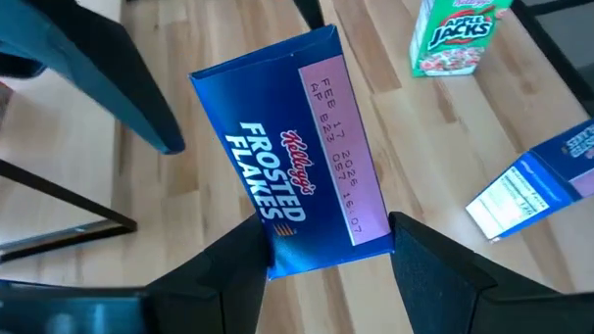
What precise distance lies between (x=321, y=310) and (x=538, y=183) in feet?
0.674

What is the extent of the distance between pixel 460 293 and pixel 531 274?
0.298 metres

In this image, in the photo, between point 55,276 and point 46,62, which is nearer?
point 46,62

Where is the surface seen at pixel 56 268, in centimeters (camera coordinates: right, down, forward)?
(-25.9, 11.0, 34.1)

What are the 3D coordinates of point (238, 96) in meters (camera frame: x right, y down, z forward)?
(-0.015, -0.019, 0.084)

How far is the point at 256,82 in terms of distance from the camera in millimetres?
83

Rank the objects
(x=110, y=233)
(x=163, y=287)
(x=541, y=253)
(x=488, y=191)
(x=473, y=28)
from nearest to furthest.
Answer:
(x=163, y=287) < (x=488, y=191) < (x=541, y=253) < (x=473, y=28) < (x=110, y=233)

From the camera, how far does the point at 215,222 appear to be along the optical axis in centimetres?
34.5

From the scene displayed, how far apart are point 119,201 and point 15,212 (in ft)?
0.302

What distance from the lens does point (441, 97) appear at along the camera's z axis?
1.248 feet

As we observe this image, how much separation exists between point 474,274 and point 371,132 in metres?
0.318

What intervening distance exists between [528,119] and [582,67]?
108 mm

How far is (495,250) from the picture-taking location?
0.980 ft

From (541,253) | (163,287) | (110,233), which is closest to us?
(163,287)

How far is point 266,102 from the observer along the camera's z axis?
8.4 centimetres

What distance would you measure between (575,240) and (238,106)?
36.3cm

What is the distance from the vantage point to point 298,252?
9.9 cm

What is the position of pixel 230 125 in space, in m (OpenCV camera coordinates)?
(-0.018, -0.011, 0.087)

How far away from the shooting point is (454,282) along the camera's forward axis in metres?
0.066

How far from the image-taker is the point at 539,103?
0.362m

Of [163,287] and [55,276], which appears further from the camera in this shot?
[55,276]

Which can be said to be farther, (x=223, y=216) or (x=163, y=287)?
(x=223, y=216)

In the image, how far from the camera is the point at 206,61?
0.449m
